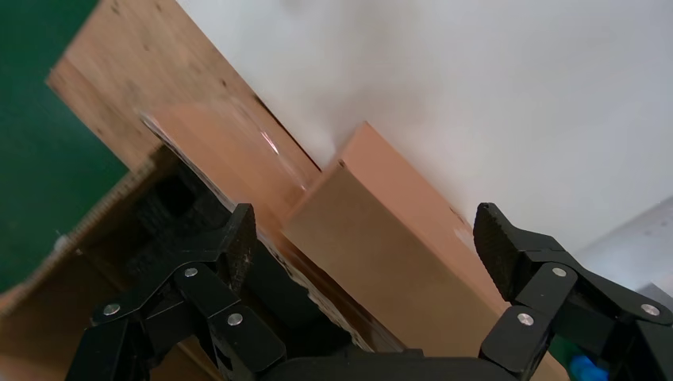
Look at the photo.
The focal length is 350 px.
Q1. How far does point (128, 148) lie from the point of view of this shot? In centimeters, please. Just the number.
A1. 43

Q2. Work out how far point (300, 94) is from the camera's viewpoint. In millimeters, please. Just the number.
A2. 401

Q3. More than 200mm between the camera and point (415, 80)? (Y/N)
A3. Y

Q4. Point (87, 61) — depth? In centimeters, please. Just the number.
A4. 40

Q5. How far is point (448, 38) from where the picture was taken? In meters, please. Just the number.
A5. 0.37

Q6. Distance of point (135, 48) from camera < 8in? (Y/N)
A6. N

